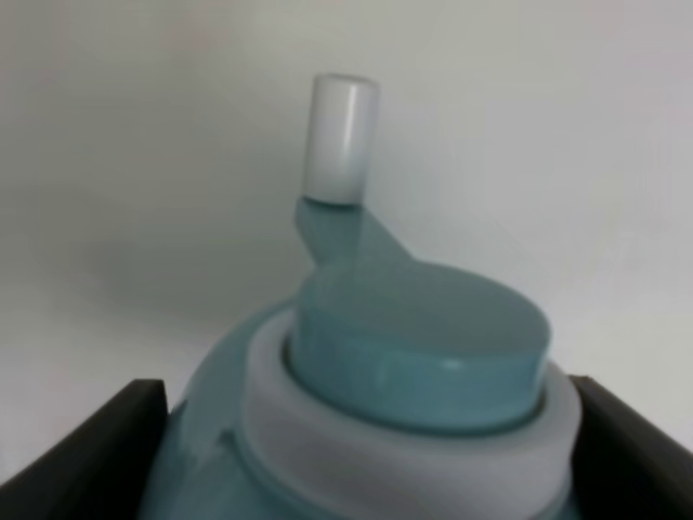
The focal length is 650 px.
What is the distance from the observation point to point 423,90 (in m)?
0.21

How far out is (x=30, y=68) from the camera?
0.21 meters

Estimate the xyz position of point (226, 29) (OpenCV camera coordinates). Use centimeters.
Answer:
(-3.7, -7.3, 20.6)

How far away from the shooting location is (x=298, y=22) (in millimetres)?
205

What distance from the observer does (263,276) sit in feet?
0.72

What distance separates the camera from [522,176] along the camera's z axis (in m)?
0.21

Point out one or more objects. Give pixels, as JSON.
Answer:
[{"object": "pencil sharpener", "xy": [417, 359]}]

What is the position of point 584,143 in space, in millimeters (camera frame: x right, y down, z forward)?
(76, -38, 209)

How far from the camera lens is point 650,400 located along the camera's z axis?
22.1 centimetres

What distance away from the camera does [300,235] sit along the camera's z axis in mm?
211

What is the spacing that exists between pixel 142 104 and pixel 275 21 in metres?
0.05

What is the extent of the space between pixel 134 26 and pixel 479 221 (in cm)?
12.6

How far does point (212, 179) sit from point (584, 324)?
0.432 ft

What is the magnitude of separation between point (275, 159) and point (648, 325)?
13.4 cm

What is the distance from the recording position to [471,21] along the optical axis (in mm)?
204
